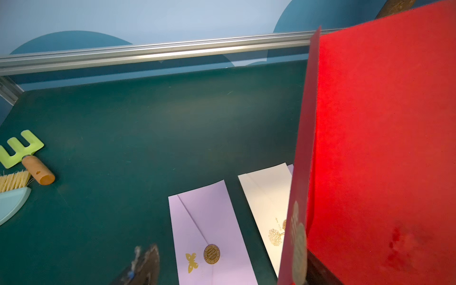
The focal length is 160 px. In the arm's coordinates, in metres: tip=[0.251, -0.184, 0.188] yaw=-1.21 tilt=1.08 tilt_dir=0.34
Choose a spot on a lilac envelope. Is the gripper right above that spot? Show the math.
Lilac envelope: at (203, 217)
Where the gripper would land: (220, 263)
Offset right in the picture ≈ -0.029 m
Offset up in the picture ≈ 0.063 m
Picture right, in the arm's axes = (cos(yaw), sin(yaw)) = (cos(-1.21), sin(-1.21)) = (0.353, -0.936)
Picture up, in the arm's axes = (-sin(yaw), cos(yaw)) = (0.936, 0.353)
Move = offset right * picture right + offset up * picture up = -0.029 * (0.353, -0.936) + 0.063 * (0.936, 0.353) = (0.049, 0.049) m
New position = tip + move = (0.251, -0.184) + (0.049, 0.049) = (0.300, -0.135) m
Distance to move = sqrt(0.049^2 + 0.049^2) = 0.069 m
Lined up (within 0.02 m)? 0.069 >= 0.02, so no
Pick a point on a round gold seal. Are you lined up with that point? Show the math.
Round gold seal: at (211, 250)
Where the gripper would land: (220, 263)
Offset right in the picture ≈ -0.013 m
Offset up in the picture ≈ 0.016 m
Picture right, in the arm's axes = (cos(yaw), sin(yaw)) = (cos(-1.21), sin(-1.21)) = (0.353, -0.936)
Picture up, in the arm's axes = (-sin(yaw), cos(yaw)) = (0.936, 0.353)
Move = offset right * picture right + offset up * picture up = -0.013 * (0.353, -0.936) + 0.016 * (0.936, 0.353) = (0.010, 0.018) m
New position = tip + move = (0.251, -0.184) + (0.010, 0.018) = (0.261, -0.166) m
Distance to move = sqrt(0.010^2 + 0.018^2) = 0.021 m
Lined up (within 0.02 m)? 0.021 >= 0.02, so no
